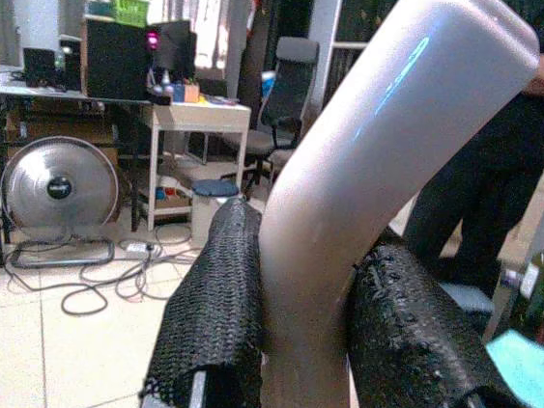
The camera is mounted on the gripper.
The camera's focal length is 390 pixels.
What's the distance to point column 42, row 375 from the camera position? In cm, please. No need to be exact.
105 centimeters
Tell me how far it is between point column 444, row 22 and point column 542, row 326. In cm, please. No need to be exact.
125 centimeters
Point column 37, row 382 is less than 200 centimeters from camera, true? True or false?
true
